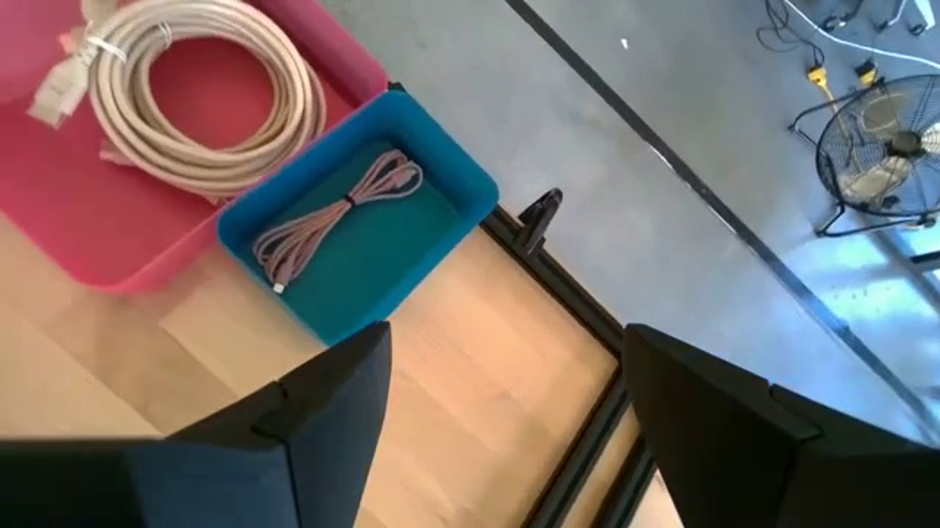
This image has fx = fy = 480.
Robot gripper question: is the blue bin seen at x=392, y=236 within 600 mm of the fingertips in a straight line?
yes
Does moving the gripper forward 300 mm result in the fingertips passing the pink bin seen at x=122, y=228?
yes
Pretend the robot grabs the blue bin seen at x=392, y=236 and brings it to the pink bin seen at x=122, y=228. Does the gripper carry it left or right in the frame?
left
